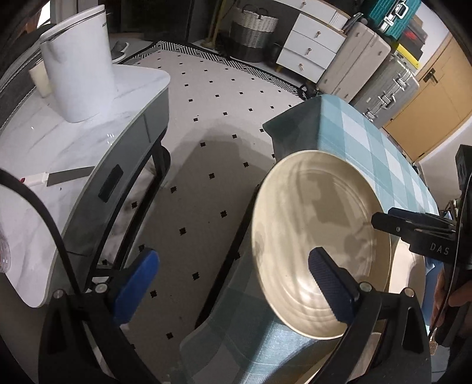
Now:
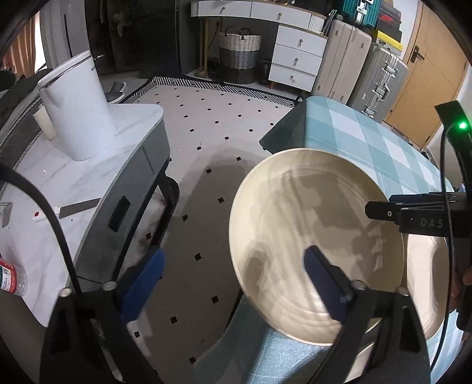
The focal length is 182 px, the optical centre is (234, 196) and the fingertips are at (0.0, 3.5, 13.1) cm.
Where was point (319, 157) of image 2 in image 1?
[331, 161]
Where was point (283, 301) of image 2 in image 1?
[286, 296]
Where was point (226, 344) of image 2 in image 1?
[211, 327]
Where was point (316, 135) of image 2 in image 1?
[328, 136]
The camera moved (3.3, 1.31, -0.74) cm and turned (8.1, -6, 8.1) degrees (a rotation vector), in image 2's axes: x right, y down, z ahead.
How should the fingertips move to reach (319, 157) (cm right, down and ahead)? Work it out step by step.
In image 1: (331, 161)
Lens distortion: too large to triangulate
Estimated depth ≈ 18.8 cm
Right of the camera ≈ 9.7 cm
Down from the camera ≈ -4.5 cm
From the fingertips = (right, down, depth) - fingertips = (9.7, -4.5, 18.8) - (0.0, 3.5, 13.1) = (9.7, -8.0, 5.7) cm
Between the fingers? no
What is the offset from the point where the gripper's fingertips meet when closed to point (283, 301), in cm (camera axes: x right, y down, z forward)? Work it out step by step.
In image 1: (286, 296)
Lens distortion: too large to triangulate
Estimated depth ≈ 12.2 cm
Right of the camera ≈ 3.8 cm
Down from the camera ≈ 8.2 cm
From the fingertips = (right, down, depth) - fingertips = (3.8, 8.2, 12.2) - (0.0, 3.5, 13.1) = (3.8, 4.7, -0.9) cm
Between the fingers? no
